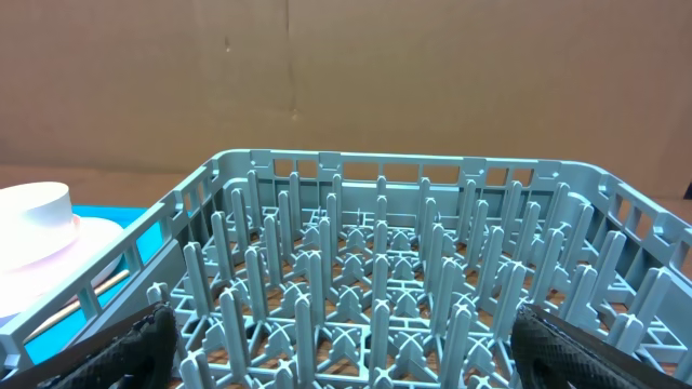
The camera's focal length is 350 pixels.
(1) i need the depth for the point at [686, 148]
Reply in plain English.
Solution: It's roughly 21.4 in from the lens.
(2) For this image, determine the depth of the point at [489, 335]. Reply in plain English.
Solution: Somewhere near 12.2 in.
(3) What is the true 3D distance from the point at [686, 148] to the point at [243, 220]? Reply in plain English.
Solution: I'd say 26.6 in.
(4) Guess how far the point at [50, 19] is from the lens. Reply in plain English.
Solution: Roughly 22.6 in.
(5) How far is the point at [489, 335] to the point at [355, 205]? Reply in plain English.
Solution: Straight line: 9.3 in.
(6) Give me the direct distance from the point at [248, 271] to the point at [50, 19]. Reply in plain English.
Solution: Approximately 23.8 in.
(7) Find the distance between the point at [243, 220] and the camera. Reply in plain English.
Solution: Looks like 16.8 in.
